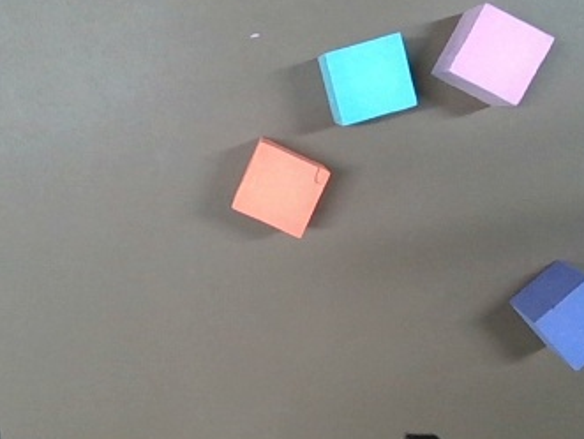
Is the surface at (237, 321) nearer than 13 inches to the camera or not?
No

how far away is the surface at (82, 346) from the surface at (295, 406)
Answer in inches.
8.2 inches

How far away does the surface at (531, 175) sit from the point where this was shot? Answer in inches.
24.6 inches

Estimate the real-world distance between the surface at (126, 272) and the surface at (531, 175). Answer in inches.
14.8 inches

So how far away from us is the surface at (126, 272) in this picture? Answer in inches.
24.4 inches

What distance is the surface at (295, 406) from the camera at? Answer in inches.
25.6 inches

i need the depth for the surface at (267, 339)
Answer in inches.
25.1 inches

